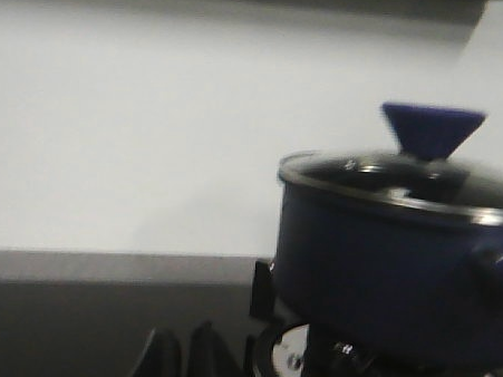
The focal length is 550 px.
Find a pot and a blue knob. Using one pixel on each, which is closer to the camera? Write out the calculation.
Pot: at (398, 269), depth ≈ 27.8 cm
Blue knob: at (432, 128), depth ≈ 30.6 cm
Compare the depths: 27.8 < 30.6
Answer: pot
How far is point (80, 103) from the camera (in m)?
0.548
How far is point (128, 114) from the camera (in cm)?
55.8
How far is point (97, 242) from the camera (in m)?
0.595
